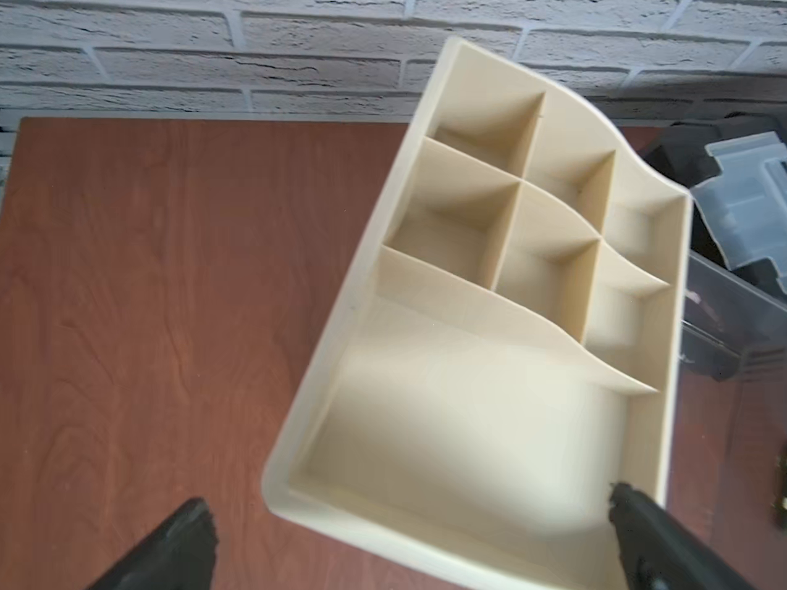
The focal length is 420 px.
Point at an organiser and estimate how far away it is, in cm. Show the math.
Location: (487, 393)
Endpoints: (437, 576), (621, 138)
Span in the image = sqrt((621 - 437)^2 + (576 - 138)^2) = 475 px
Physical span ≈ 21.1 cm
Distance = focal length * physical span / span in the image = 420 * 21.1 / 475 = 18.7 cm
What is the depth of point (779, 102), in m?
0.624
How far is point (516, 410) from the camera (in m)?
0.197
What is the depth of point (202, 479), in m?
0.373
